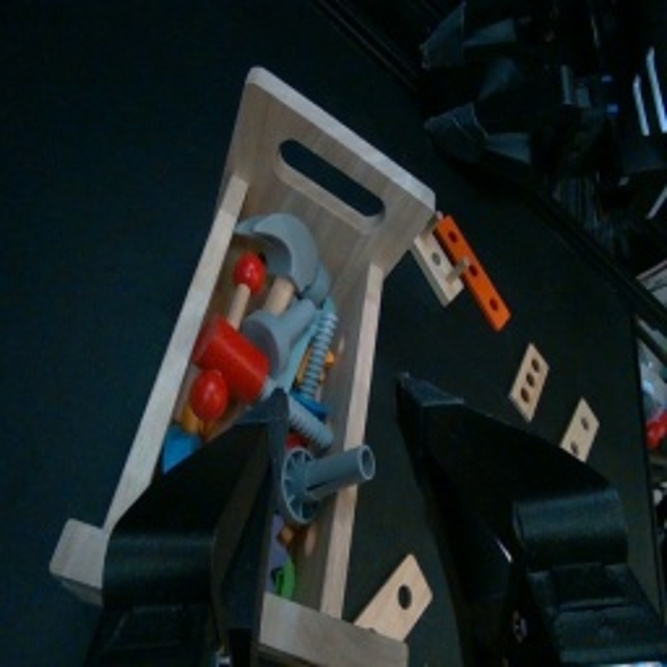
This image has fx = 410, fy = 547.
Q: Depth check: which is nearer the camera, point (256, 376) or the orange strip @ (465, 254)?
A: point (256, 376)
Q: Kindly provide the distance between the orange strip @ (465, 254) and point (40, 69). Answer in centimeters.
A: I'd say 42.3 cm.
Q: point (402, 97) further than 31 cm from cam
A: Yes.
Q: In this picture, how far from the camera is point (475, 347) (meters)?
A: It's roughly 0.438 m from the lens.
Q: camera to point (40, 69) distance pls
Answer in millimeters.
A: 325 mm from the camera.
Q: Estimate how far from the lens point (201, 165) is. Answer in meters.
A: 0.362 m, roughly.
